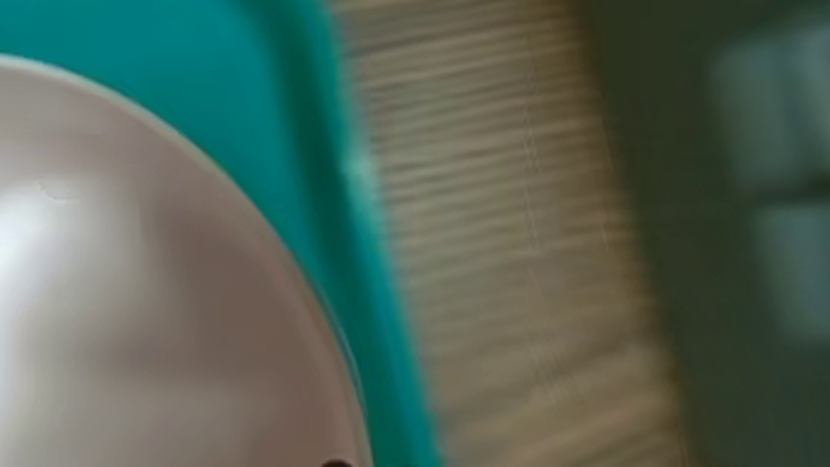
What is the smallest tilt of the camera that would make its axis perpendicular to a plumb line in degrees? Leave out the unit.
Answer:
80
